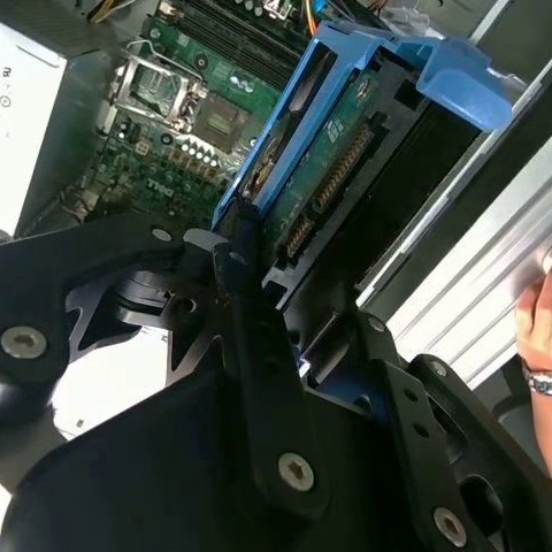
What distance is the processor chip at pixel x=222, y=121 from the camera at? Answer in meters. I'd say 0.408 meters.
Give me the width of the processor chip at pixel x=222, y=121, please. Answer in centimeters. About 4.1 centimeters across.
